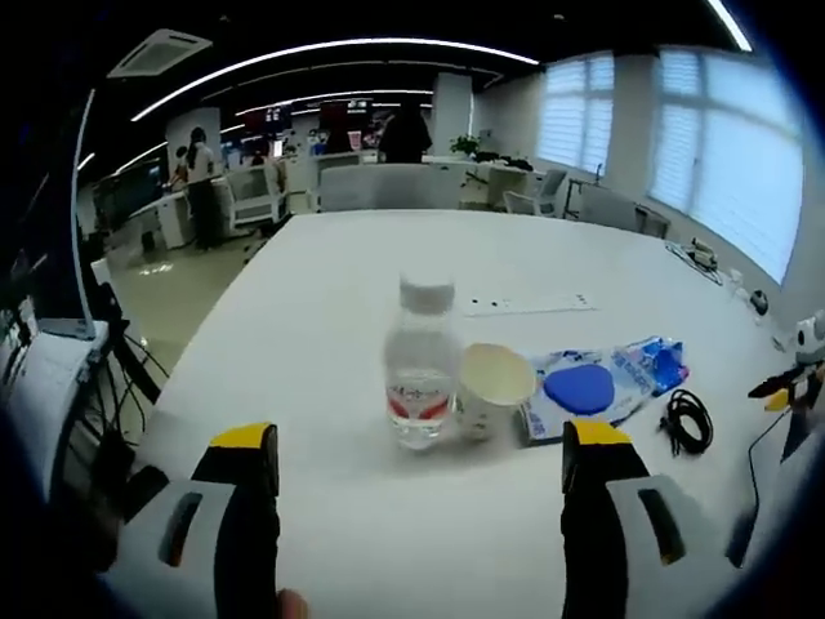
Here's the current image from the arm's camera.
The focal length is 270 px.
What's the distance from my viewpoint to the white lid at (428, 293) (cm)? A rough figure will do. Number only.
15
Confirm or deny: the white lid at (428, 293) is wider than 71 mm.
Nope.
